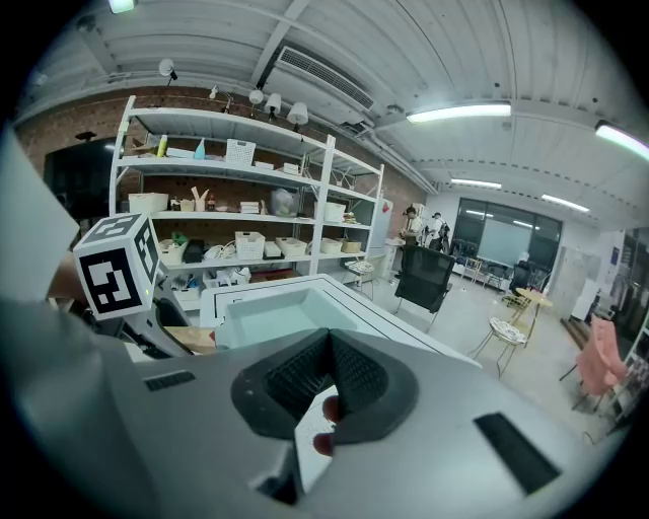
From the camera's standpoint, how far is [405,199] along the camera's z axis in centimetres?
392.6

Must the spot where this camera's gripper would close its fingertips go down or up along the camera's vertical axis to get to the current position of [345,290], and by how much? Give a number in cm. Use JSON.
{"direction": "down", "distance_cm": 10.9}

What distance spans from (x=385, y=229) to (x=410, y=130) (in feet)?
6.32

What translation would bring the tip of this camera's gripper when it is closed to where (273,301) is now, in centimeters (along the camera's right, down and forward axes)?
(-11.2, 4.7, 20.6)

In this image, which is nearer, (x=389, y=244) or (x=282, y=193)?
(x=282, y=193)

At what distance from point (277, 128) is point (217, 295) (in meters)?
1.48

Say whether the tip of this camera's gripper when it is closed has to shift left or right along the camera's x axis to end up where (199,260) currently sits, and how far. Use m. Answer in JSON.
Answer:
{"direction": "left", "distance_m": 1.103}

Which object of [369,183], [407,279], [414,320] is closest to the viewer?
[407,279]

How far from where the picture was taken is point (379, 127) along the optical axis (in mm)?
2026

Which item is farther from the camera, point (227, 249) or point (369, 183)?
point (369, 183)

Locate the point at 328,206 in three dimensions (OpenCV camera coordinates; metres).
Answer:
(-0.001, -0.567, 1.713)

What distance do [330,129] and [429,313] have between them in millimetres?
3312

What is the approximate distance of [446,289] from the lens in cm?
123.1

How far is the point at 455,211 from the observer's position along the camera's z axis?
420.0cm

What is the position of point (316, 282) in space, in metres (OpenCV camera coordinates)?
(-0.055, 0.132, 0.743)

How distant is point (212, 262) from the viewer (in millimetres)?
1177

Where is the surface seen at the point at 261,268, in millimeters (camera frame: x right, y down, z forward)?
(-957, 181, 2077)

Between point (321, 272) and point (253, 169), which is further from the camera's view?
point (321, 272)

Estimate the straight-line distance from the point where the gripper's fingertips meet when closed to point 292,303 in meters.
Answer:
0.26

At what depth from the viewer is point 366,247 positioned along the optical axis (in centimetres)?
242.7

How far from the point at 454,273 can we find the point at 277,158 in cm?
574.0

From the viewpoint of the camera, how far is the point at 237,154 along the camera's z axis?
107.9 centimetres

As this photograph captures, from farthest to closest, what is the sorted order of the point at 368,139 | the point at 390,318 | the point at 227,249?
1. the point at 368,139
2. the point at 227,249
3. the point at 390,318

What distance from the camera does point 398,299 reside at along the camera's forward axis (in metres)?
2.34

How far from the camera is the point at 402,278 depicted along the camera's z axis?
5.046 feet

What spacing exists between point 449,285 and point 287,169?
199.2 centimetres

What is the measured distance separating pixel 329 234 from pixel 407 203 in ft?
9.54
